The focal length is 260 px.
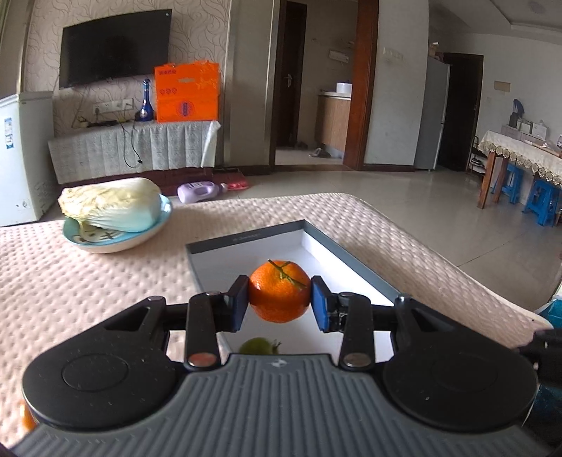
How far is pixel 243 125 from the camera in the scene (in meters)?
2.036

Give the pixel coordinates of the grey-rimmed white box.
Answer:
(355, 271)

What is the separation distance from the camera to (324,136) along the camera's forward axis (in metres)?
3.383

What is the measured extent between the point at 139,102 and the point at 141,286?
1.946 m

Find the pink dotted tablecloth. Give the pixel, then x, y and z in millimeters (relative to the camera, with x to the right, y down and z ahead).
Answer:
(88, 281), at (-254, 81, 272)

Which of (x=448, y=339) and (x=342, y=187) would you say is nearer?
(x=448, y=339)

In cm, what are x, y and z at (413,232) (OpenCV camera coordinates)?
(88.0, 7.8, 157.1)

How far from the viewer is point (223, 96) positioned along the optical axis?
187.6cm

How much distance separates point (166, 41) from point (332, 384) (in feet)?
7.061

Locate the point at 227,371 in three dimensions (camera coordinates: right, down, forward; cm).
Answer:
(-1.3, 3.6, 5.4)

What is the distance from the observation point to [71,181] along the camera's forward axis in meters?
1.381

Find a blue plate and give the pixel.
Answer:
(116, 239)

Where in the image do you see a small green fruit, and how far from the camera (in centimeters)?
(259, 346), 19.8 centimeters

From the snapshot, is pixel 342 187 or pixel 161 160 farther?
pixel 342 187

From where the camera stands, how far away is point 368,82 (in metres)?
2.217

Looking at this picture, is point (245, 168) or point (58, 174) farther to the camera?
point (245, 168)

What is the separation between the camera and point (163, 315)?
0.277ft

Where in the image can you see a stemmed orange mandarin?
[280, 291]

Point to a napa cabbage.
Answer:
[109, 204]

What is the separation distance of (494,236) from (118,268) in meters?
2.338

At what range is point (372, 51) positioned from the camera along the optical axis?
2066mm

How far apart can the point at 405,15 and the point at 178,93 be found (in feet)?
8.278

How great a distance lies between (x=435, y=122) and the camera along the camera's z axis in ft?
9.053
